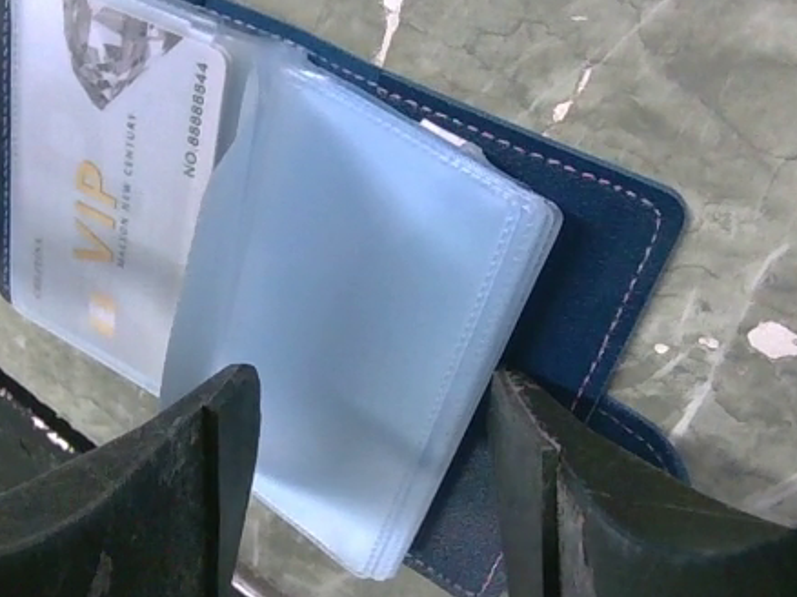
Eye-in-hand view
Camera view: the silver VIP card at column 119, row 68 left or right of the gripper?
I'm going with left.

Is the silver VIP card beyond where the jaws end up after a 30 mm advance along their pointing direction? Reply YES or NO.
YES.

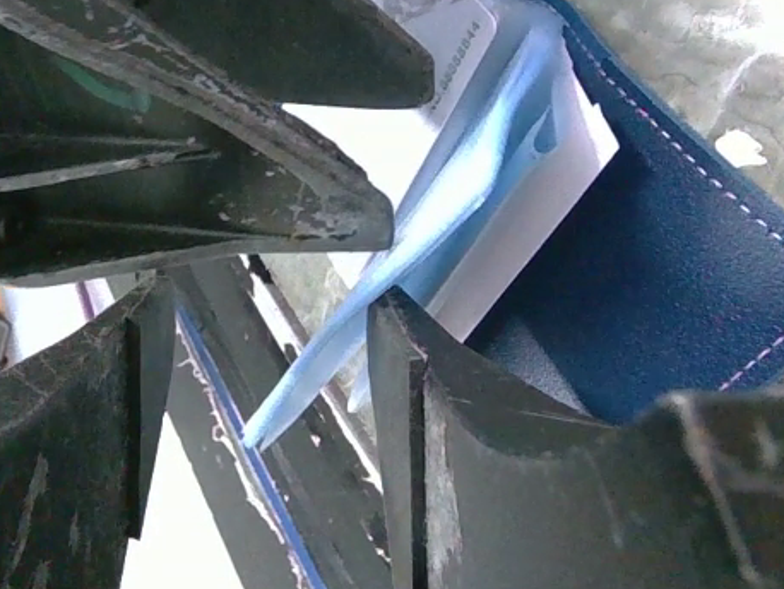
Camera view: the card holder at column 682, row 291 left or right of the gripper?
I'm going with right.

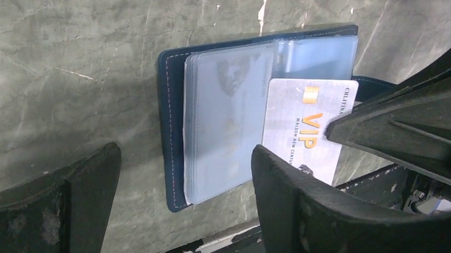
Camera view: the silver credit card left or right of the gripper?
I'm going with right.

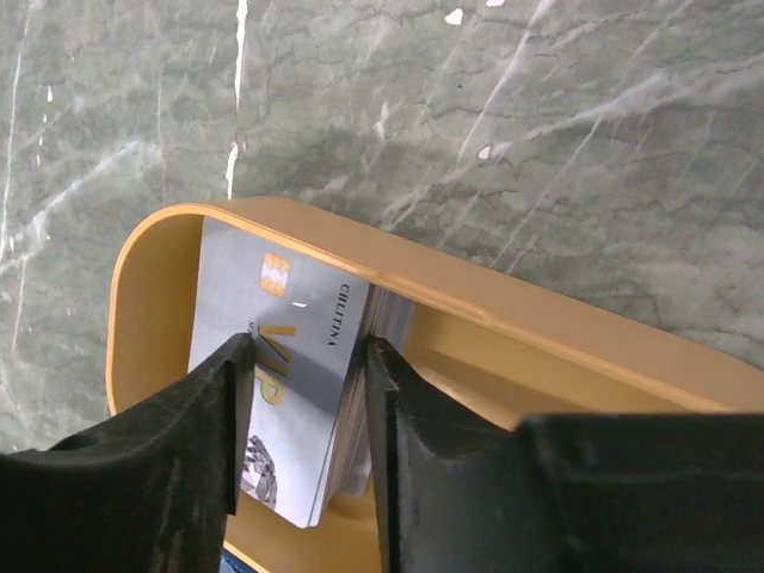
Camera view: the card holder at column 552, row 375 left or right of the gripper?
I'm going with right.

